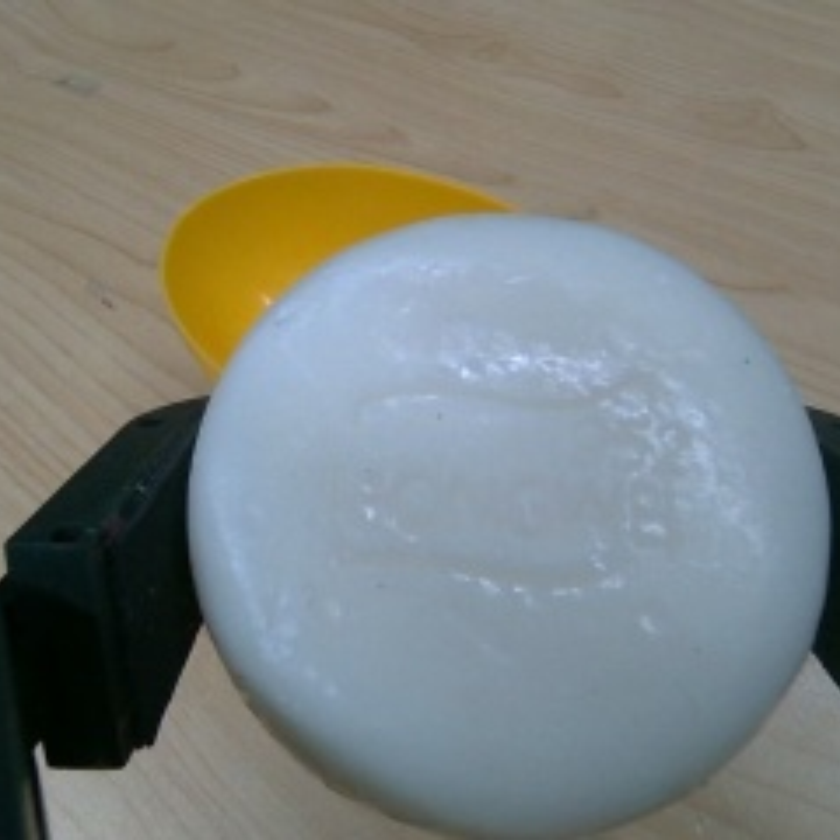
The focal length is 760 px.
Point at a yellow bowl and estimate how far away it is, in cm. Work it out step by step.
Location: (295, 246)
Edge pixels: (170, 310), (408, 170)
Size in the image = sqrt((408 - 170)^2 + (310 - 170)^2) = 276 px
Physical size: about 7.0 cm
Depth = focal length * physical size / size in the image = 760 * 7.0 / 276 = 19.3 cm
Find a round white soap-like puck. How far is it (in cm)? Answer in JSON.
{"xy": [509, 516], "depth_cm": 6.9}
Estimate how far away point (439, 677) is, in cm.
6.6
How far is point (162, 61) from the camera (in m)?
0.327
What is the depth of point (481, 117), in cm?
28.5
